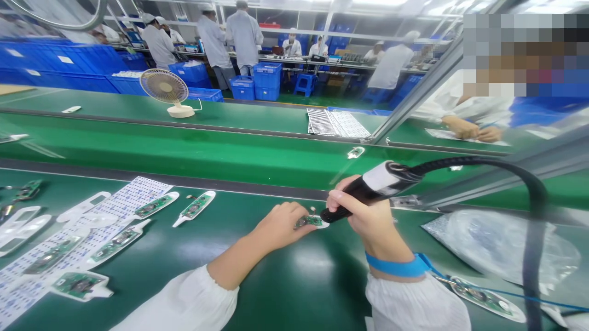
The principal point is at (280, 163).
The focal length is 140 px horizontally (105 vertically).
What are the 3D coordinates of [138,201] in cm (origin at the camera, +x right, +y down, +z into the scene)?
(-35.6, 12.5, 35.6)

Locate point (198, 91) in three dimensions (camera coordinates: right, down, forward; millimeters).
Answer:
(-1174, -1380, 2043)

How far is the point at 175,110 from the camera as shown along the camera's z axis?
0.663 m

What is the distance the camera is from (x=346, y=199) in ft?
0.608

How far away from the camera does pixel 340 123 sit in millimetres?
725

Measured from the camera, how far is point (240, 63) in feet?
9.098

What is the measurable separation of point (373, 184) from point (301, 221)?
22.6 cm

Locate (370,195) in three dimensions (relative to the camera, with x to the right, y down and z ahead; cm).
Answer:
(11.4, 5.4, 18.0)

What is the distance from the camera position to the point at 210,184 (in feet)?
1.299

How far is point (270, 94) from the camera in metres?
2.744

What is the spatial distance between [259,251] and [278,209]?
0.342 ft

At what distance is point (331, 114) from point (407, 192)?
63.1 cm

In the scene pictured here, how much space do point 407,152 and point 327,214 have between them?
1.361 meters

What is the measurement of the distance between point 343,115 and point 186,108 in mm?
830

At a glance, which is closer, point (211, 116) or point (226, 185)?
point (226, 185)

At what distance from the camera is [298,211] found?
0.981ft

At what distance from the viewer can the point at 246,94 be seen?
266.0 centimetres

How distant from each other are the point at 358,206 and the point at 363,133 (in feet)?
1.997

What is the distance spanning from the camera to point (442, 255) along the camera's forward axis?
31.9 centimetres
